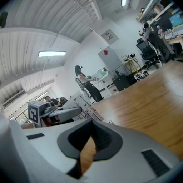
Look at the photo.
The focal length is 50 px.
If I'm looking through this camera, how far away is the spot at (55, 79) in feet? Estimated at 13.0 feet.
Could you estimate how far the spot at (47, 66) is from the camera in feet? Roughly 7.3 feet from the viewpoint.
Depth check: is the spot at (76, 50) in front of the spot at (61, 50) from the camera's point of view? No
